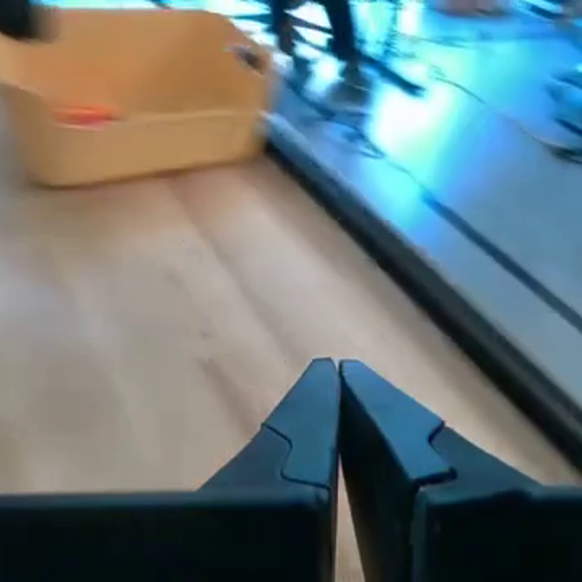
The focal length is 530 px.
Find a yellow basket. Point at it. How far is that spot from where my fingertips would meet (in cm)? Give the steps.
Where the fingertips would meet: pixel (347, 382), depth ≈ 10.9 cm
Yellow basket: pixel (162, 71), depth ≈ 46.6 cm
Forward = object depth − fingertip depth = 46.6 − 10.9 = 35.7 cm
Right of the fingertips ≈ -13.0 cm
Down from the fingertips ≈ -21.5 cm
Distance = √(forward² + right² + down²) = √(35.7² + (-13.0)² + (-21.5)²) = 43.7 cm
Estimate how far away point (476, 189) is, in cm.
232.7
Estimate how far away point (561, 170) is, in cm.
257.4
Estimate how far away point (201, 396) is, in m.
0.262
